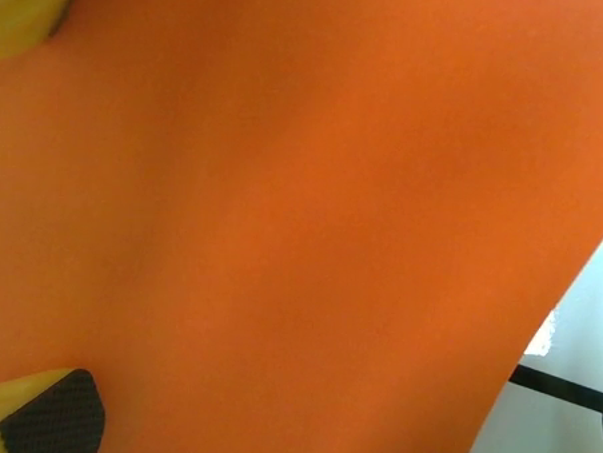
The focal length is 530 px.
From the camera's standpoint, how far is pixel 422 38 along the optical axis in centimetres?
11.0

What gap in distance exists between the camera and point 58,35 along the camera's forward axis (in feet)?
0.349

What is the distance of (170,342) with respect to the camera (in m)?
0.102

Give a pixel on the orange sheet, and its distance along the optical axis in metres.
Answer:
(322, 175), 0.107 metres

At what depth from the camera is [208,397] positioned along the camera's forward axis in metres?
0.101

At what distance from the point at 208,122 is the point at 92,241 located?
0.032 metres

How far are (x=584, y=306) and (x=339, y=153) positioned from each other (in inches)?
2.37

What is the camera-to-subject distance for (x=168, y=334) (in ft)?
0.334

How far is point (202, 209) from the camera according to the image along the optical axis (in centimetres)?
10.5

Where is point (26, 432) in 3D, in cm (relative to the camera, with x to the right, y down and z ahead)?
(-3.9, 2.9, 7.9)

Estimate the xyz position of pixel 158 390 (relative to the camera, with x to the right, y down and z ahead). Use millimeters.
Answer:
(-26, 30, 100)

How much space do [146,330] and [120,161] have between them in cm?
3.3

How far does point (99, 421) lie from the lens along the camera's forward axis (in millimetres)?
99

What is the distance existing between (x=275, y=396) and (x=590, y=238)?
0.072 meters

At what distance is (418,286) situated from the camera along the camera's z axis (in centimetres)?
10.4
